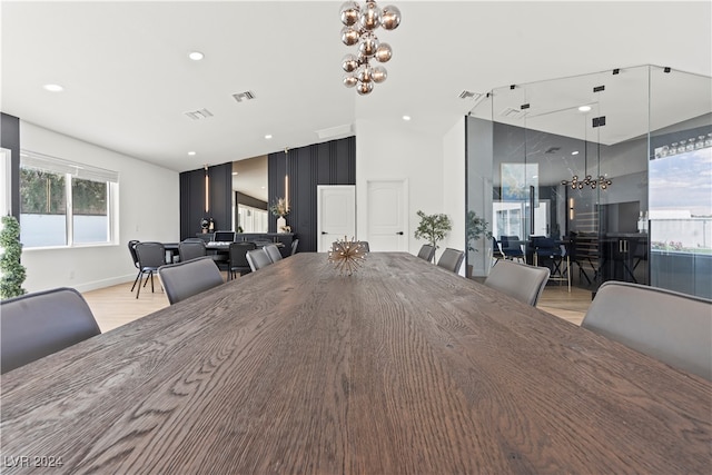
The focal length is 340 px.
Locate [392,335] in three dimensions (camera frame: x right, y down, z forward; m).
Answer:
(0.08, 0.22, 0.77)

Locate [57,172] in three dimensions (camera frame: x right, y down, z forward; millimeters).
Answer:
(-4361, -942, 4910)

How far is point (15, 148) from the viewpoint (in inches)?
166

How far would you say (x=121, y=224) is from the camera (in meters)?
6.12

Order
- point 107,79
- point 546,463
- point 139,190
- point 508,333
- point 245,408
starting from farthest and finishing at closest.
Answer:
point 139,190
point 107,79
point 508,333
point 245,408
point 546,463

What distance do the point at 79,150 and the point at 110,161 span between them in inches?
24.5

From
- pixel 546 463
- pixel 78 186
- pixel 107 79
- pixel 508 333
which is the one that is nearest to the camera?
pixel 546 463

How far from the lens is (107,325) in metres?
3.46

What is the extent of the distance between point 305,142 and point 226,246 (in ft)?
10.3

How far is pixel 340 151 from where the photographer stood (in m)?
7.84

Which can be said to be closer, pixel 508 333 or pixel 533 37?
pixel 508 333

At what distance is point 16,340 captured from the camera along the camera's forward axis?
2.32ft

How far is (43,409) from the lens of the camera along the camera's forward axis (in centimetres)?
44

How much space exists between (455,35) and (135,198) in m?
6.23

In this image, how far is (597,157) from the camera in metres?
4.17

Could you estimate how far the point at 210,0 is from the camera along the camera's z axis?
2.75 meters

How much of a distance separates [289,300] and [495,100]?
4722mm

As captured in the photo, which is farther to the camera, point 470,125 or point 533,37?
point 470,125

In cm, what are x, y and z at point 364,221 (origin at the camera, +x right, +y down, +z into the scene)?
(16, -31, 663)

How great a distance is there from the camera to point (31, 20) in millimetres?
2660

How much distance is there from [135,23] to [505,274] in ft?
11.5

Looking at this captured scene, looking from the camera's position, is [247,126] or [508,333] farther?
[247,126]

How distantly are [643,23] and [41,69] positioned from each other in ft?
18.4
